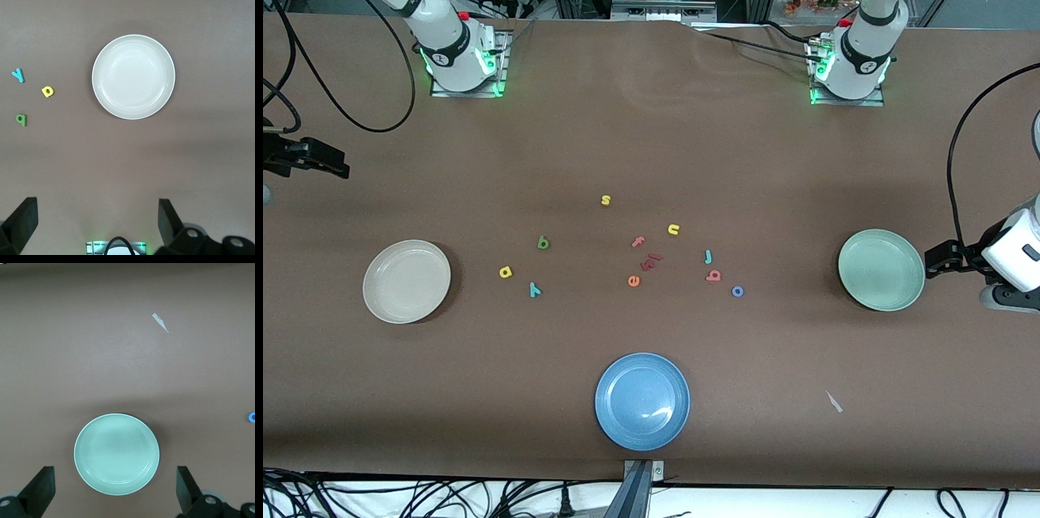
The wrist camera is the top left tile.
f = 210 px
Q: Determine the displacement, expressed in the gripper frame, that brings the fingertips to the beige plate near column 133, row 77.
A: Right: 64 millimeters, up: 145 millimeters and forward: 361 millimeters
